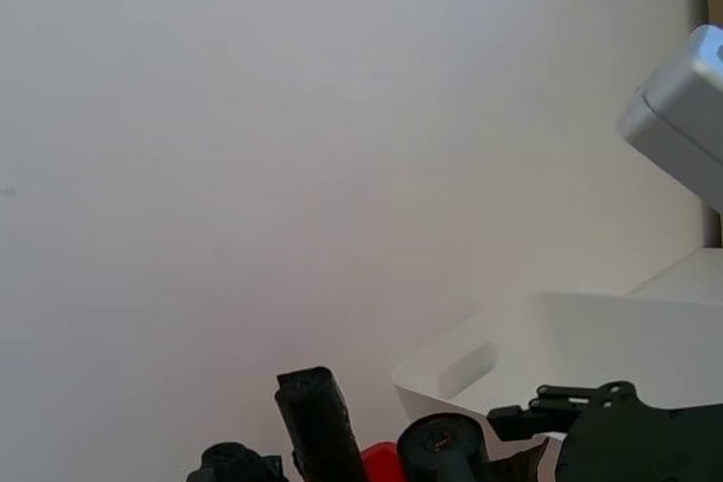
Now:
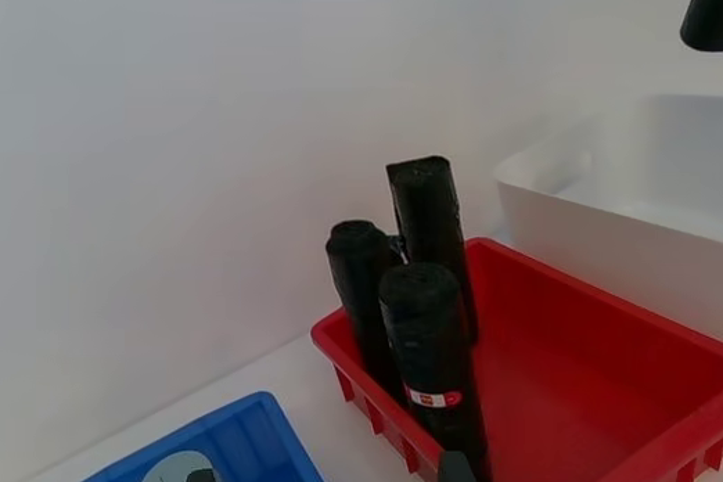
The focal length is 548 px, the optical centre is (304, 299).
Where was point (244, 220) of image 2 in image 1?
[138, 437]
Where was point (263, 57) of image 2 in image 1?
[153, 278]
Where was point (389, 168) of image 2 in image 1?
[280, 378]
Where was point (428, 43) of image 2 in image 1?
[320, 256]
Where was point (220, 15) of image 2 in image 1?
[108, 243]
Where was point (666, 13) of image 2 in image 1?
[544, 218]
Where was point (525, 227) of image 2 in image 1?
hidden
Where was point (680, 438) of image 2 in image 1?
out of view
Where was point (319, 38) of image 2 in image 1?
[209, 257]
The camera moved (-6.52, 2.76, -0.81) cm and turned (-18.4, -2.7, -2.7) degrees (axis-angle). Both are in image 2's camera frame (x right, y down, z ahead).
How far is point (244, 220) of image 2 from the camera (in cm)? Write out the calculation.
Same point in image 1: (138, 437)
Lens distortion: small
Corrected for the turn = (138, 437) rotated by (18.4, 2.7, 2.7) degrees = (168, 251)
Parallax in x = 168 - 244 = -76 px
Pixels from centre = 168 - 304 = -136 px
Depth = (focal length * move right - pixels from centre * move ahead) / parallax = (548 * (-6.52) - (-136) * (-0.81)) / (-76) = (-3572.96 - 110.16) / (-76) = -3683.12 / (-76) = 48.5 cm
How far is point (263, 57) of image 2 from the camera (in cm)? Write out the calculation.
Same point in image 1: (153, 278)
Lens distortion: small
Corrected for the turn = (153, 278) rotated by (18.4, 2.7, 2.7) degrees = (177, 87)
Parallax in x = 177 - 263 = -86 px
Pixels from centre = 177 - 304 = -127 px
Depth = (focal length * move right - pixels from centre * move ahead) / parallax = (548 * (-6.52) - (-127) * (-0.81)) / (-86) = (-3572.96 - 102.87) / (-86) = -3675.83 / (-86) = 42.7 cm
